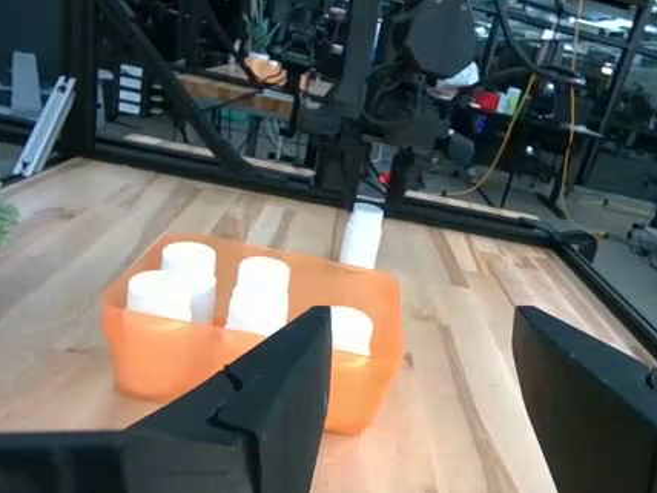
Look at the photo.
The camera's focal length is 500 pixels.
**Question:** Say which is more distant from the camera: the spot at pixel (631, 334) or the spot at pixel (515, 275).
**Answer:** the spot at pixel (515, 275)

**Question:** Say which is more distant from the camera: the spot at pixel (211, 357) or the spot at pixel (416, 244).
**Answer:** the spot at pixel (416, 244)

**Question:** Say which is more distant from the camera: the spot at pixel (72, 23) or the spot at pixel (521, 126).
**Answer:** the spot at pixel (521, 126)

**Question:** distance the spot at pixel (515, 275) and the spot at pixel (631, 334)
Measure in meters. No need to be exact.
**Answer:** about 0.16 m

**Question:** How far is it from the spot at pixel (72, 23) over to the spot at pixel (521, 126)? Measure in meters. No need to be exact.
**Answer:** about 3.23 m

